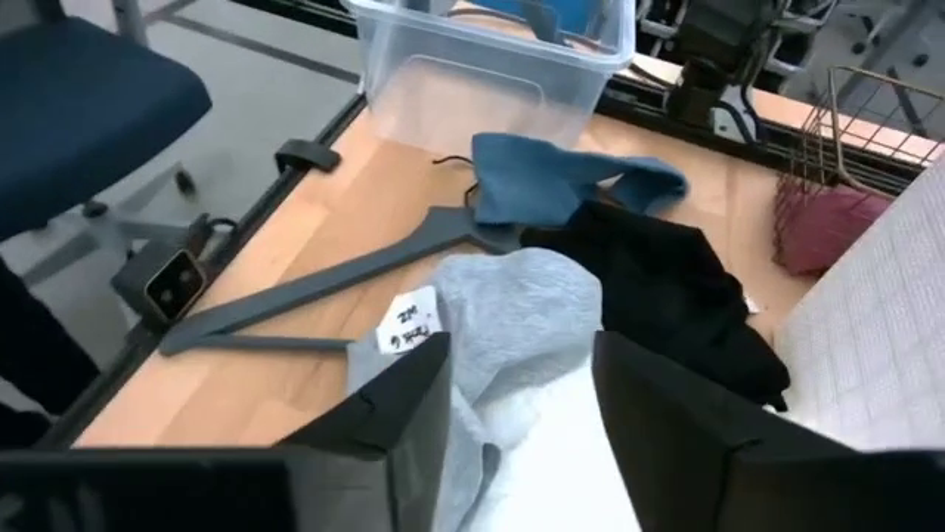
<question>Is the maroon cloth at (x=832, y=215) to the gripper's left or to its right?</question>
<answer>Right.</answer>
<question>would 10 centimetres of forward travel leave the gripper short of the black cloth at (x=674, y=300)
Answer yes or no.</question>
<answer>Yes.</answer>
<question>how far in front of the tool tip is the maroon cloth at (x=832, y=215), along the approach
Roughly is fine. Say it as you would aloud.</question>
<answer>Thirty-two centimetres.</answer>
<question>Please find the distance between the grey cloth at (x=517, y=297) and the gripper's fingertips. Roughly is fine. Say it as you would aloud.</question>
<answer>Sixteen centimetres.</answer>
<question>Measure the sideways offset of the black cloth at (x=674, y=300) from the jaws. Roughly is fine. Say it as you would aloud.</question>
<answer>Fourteen centimetres to the right.</answer>
